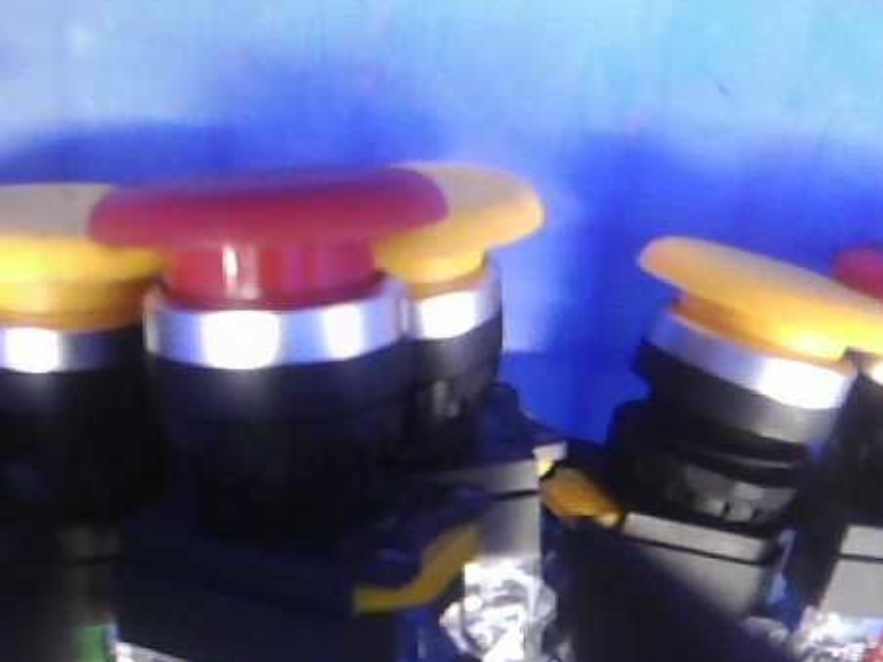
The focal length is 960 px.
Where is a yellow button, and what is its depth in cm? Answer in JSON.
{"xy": [762, 301], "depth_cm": 13.1}
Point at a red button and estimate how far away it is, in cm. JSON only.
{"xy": [280, 237], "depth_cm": 8.8}
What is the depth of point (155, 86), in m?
0.142
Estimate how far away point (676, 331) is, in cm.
14.2
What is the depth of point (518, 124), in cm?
14.9
